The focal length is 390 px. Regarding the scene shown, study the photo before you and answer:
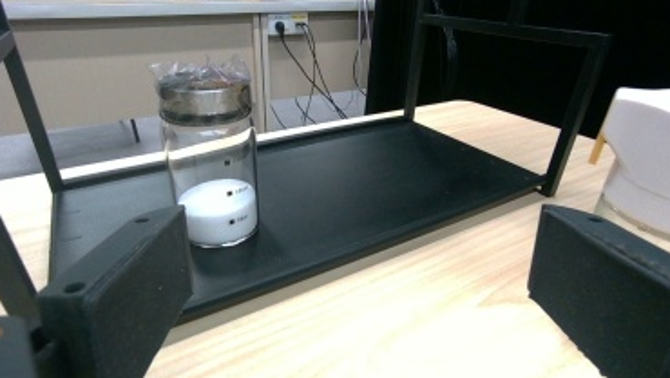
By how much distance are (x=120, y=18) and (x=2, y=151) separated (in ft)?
3.815

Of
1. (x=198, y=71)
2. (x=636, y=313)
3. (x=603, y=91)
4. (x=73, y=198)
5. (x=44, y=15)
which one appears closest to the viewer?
(x=636, y=313)

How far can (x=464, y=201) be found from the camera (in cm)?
32.9

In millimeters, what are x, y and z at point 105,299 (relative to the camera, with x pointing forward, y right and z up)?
(62, -37, -18)

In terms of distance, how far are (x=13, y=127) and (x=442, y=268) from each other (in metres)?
1.524

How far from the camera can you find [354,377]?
19.1 centimetres

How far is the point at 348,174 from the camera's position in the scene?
369 millimetres

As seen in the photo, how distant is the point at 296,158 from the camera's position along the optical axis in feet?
1.292

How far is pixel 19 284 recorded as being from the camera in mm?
151

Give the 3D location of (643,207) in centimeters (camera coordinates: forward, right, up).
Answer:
(17.0, 13.3, -0.8)

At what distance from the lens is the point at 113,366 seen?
63 mm

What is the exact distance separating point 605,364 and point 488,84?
1.382 metres

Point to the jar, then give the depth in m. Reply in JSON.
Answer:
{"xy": [210, 161], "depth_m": 0.232}

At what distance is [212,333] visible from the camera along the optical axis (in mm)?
212

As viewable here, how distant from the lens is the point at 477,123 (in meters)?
0.550

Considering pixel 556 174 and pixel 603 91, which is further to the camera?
pixel 603 91

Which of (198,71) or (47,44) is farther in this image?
(47,44)

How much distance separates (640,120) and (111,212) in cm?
32.8
